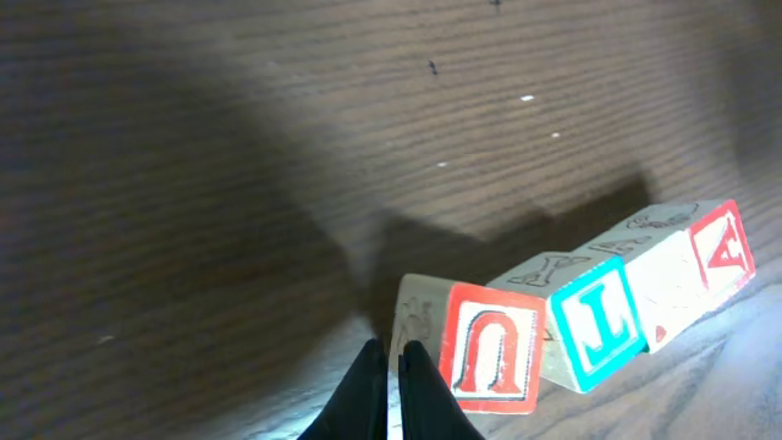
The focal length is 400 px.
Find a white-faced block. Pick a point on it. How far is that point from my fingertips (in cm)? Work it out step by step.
Where the fingertips would meet: pixel (389, 361), depth ≈ 9.5 cm
White-faced block: pixel (477, 324), depth ≈ 9.5 cm
Ahead = object depth - fingertip depth = 9.5 - 9.5 = 0.0 cm
Right of the fingertips ≈ 2.1 cm
Down from the fingertips ≈ -0.9 cm
Straight-line distance = sqrt(ahead^2 + right^2 + down^2) = sqrt(0.0^2 + 2.1^2 + (-0.9)^2) = 2.3 cm
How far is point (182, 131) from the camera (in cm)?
10.0
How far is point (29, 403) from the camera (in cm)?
8.6
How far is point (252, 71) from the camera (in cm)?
10.7
